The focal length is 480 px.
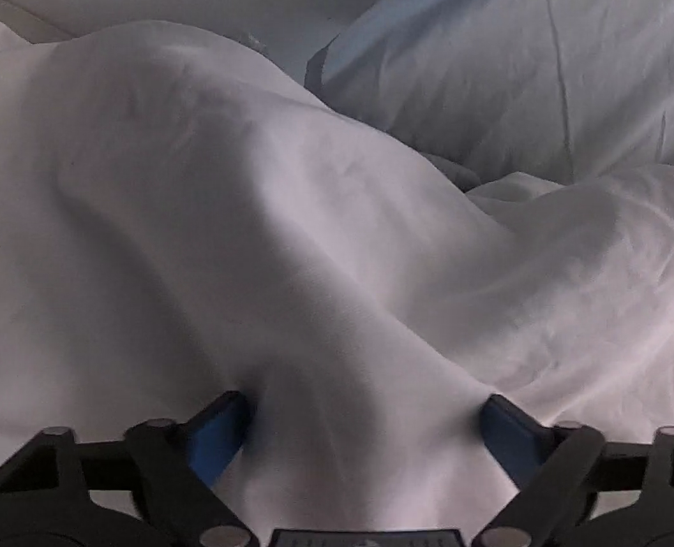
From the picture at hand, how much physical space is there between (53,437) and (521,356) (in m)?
0.128

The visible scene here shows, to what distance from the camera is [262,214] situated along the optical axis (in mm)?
123

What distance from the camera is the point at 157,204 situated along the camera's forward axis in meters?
0.138

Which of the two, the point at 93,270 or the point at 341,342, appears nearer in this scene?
the point at 341,342

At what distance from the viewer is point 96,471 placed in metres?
0.081

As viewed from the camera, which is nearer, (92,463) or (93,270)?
(92,463)

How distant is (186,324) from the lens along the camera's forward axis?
5.29 inches

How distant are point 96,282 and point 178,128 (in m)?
0.056

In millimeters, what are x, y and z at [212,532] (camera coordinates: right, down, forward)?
(-19, 37, 61)

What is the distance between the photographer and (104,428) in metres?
0.136

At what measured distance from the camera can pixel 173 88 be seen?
0.142m

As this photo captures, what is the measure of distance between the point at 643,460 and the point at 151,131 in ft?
0.529

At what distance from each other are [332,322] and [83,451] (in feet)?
0.209

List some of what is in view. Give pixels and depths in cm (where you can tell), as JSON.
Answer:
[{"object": "white garment", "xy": [251, 233], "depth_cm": 12.4}, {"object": "light blue pillow", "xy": [494, 28]}]

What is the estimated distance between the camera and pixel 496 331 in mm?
137

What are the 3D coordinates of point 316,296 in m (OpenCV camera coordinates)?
(-0.005, 0.006, 0.116)

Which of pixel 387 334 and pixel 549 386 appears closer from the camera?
pixel 387 334

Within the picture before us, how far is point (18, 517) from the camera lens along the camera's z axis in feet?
0.182
